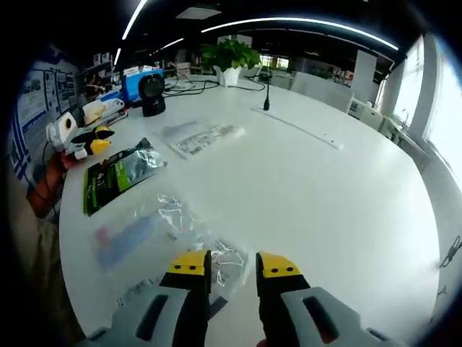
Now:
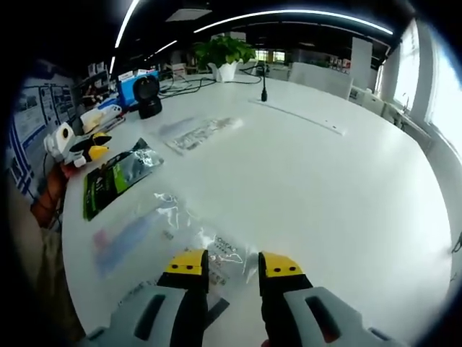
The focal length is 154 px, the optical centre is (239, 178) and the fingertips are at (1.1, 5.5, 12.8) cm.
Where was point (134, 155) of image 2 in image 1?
[137, 155]
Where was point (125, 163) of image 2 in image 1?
[127, 161]
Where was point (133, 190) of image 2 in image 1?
[136, 190]
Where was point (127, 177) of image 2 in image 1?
[130, 176]
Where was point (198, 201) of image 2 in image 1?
[200, 204]
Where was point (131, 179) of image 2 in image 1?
[133, 179]
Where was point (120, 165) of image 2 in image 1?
[122, 163]
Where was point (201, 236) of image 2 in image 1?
[203, 238]
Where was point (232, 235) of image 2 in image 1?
[232, 239]
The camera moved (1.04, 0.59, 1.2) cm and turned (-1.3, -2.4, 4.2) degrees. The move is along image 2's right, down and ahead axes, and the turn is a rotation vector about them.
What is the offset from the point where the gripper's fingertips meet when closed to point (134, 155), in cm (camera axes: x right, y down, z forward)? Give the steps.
Match in image 1: (137, 155)
Lens distortion: too large to triangulate
Depth by eye: about 22.1 cm
Right of the camera: about -18.5 cm
Down from the camera: about -4.0 cm
Offset = (right, down, depth) - fingertips = (-18.5, -4.0, 22.1) - (1.1, 5.5, 12.8) = (-19.6, -9.5, 9.3) cm
Between the fingers? no
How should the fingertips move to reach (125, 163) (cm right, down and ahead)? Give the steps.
Match in image 1: (127, 161)
Lens distortion: too large to triangulate
Depth by eye: about 20.8 cm
Right of the camera: about -19.6 cm
Down from the camera: about -2.7 cm
Offset = (right, down, depth) - fingertips = (-19.6, -2.7, 20.8) - (1.1, 5.5, 12.8) = (-20.7, -8.2, 8.0) cm
Between the fingers? no
